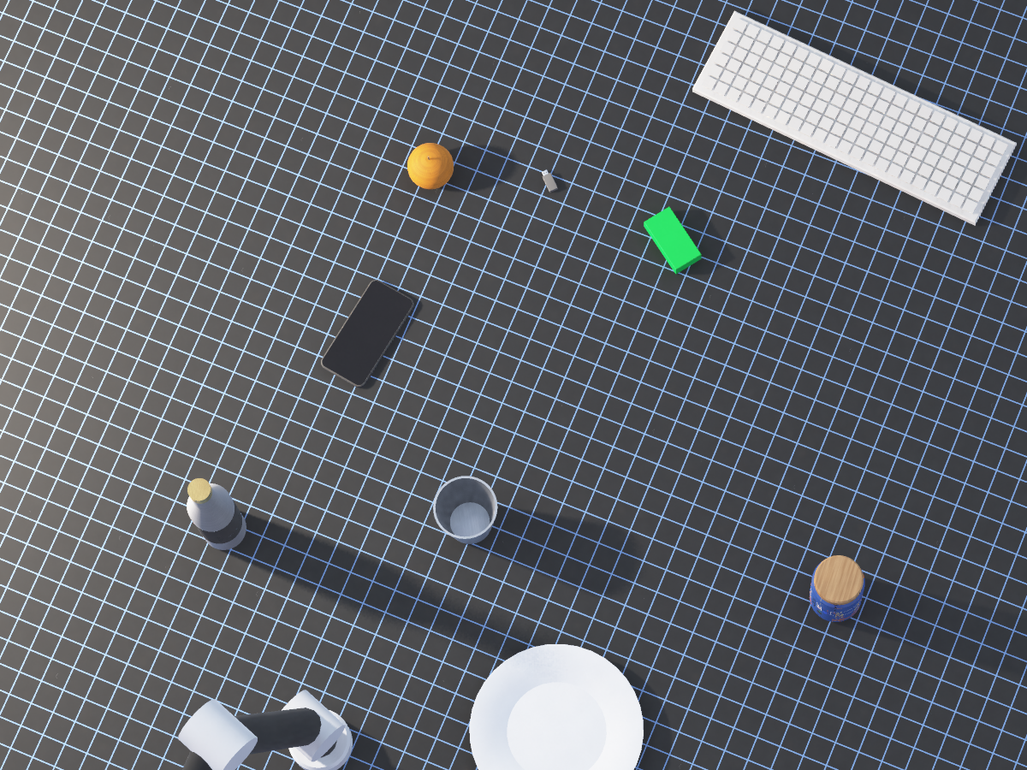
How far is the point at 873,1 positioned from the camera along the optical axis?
4572 mm

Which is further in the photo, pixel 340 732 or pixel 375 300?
pixel 375 300

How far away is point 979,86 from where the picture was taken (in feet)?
14.865

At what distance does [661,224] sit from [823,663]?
642mm

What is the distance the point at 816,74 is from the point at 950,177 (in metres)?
0.235

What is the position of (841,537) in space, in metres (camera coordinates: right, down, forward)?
(0.439, 0.204, 4.377)

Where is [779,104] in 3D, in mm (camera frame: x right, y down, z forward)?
(367, -388, 4522)

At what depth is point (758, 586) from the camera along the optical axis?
4.366 metres

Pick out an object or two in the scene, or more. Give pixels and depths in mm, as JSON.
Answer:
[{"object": "cup", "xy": [466, 509], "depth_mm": 4412}, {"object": "phone", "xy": [367, 333], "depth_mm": 4479}]

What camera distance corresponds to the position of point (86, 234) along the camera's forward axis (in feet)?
14.920

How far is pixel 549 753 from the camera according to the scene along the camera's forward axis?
4320 mm

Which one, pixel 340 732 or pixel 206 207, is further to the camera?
pixel 206 207

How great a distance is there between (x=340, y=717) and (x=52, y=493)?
51.2cm

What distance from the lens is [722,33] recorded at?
4.558 metres

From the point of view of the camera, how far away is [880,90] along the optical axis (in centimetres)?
452.0

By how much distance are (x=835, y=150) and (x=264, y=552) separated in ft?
3.142

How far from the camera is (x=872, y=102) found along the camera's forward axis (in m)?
4.516

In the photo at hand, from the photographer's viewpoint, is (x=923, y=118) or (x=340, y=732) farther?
(x=923, y=118)
